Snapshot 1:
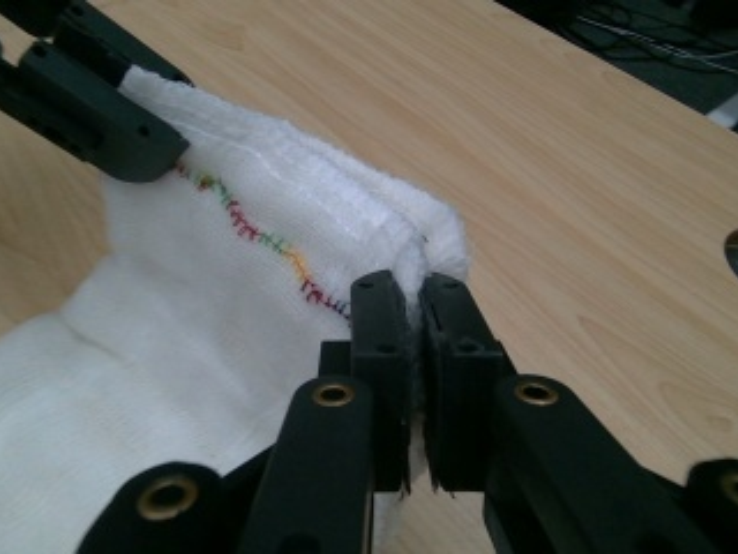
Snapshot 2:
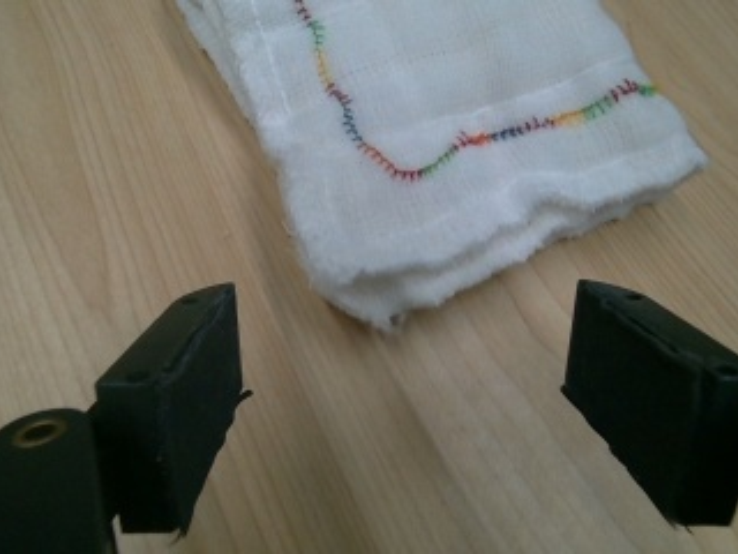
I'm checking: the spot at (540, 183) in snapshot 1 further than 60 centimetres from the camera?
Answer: No
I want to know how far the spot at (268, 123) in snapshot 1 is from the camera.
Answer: 11.8 centimetres
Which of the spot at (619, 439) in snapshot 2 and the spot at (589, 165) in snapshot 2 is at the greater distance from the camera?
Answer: The spot at (589, 165) in snapshot 2
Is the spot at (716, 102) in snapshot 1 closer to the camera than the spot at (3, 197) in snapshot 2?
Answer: No
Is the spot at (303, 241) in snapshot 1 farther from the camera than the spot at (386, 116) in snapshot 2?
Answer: No
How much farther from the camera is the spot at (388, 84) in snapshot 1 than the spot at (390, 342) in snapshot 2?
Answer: 15.2 centimetres
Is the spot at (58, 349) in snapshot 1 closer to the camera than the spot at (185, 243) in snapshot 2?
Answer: No
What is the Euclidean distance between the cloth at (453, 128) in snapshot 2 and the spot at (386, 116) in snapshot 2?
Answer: 2.1 centimetres
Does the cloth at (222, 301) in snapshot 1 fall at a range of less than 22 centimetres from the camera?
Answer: Yes
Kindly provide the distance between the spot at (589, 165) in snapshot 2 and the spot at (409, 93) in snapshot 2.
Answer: 6.0 centimetres
